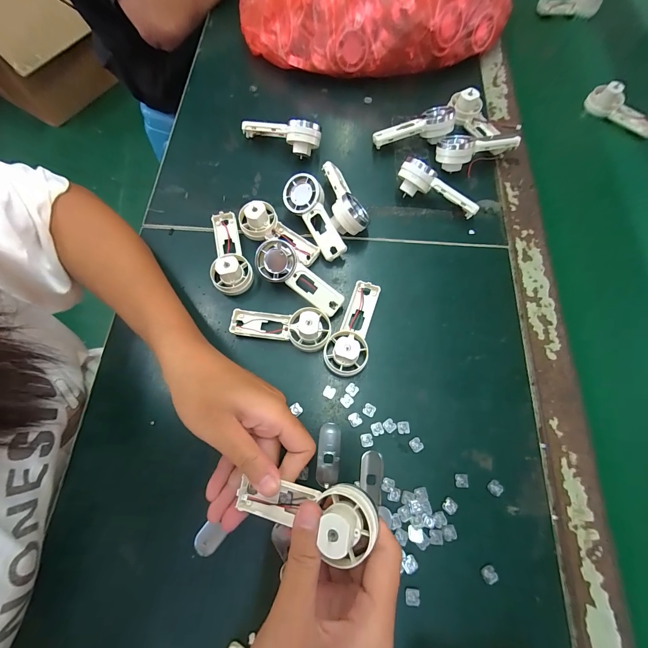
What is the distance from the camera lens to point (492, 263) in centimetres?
32.2

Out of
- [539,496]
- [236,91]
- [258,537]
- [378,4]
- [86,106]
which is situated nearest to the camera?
[539,496]

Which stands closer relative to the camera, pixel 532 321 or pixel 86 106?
pixel 532 321

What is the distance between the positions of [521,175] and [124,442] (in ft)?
1.702

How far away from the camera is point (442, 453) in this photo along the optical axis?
25.9 centimetres

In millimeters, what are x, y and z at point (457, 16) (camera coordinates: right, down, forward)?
(155, -357, 357)

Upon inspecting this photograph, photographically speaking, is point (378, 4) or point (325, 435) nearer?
point (325, 435)

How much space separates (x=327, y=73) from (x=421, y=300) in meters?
0.327

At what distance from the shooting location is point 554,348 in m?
0.291

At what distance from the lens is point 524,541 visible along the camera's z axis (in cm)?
23.8

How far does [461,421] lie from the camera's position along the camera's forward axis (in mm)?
266

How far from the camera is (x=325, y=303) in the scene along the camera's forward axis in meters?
0.292

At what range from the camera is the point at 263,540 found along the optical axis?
28.8 cm

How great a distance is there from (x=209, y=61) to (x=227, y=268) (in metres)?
0.347

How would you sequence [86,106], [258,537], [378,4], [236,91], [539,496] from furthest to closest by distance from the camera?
[86,106], [236,91], [378,4], [258,537], [539,496]

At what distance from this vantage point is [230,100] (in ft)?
1.296

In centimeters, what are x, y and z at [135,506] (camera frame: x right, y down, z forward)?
(-17.7, 17.1, 28.8)

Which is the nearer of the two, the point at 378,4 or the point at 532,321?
the point at 532,321

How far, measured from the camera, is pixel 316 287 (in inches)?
11.47

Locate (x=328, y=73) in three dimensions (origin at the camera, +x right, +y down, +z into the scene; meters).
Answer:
(0.006, -0.323, 0.396)

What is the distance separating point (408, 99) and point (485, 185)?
0.153 metres

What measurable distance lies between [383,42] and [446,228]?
0.244 m

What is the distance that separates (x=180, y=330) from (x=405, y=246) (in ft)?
0.776
